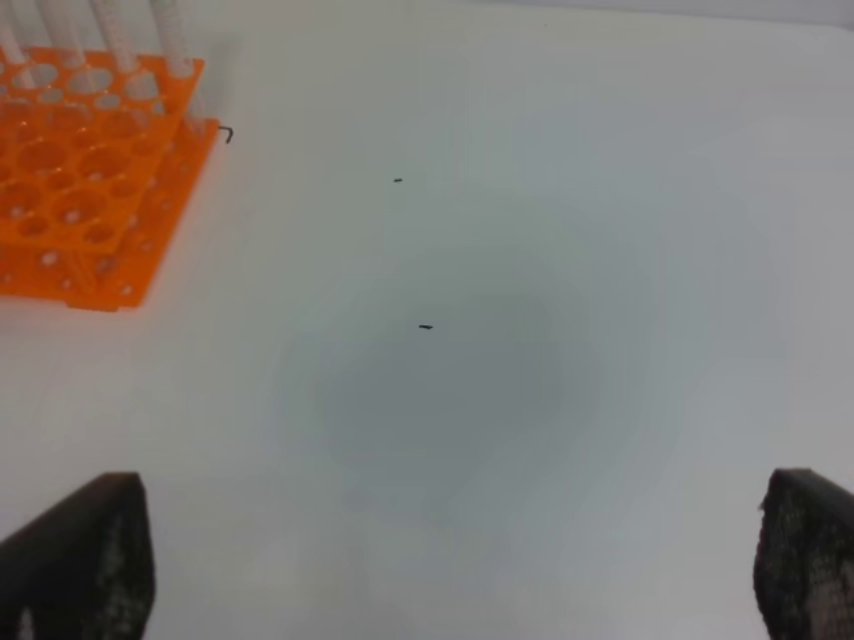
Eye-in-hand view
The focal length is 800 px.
Prompt: Work out how far the test tube at x=174, y=39 is from the camera's viewpoint. In inches, please.
Response: Roughly 19.2 inches from the viewpoint.

Prompt: In which direction and by how much should the end effector translate sideways to align with the test tube at x=174, y=39? In inches, please.
Response: 6.0 inches left.

Prompt: How should the TCP move vertically in its camera image, up or down, to point straight at the test tube at x=174, y=39?
Response: Move up in the image.

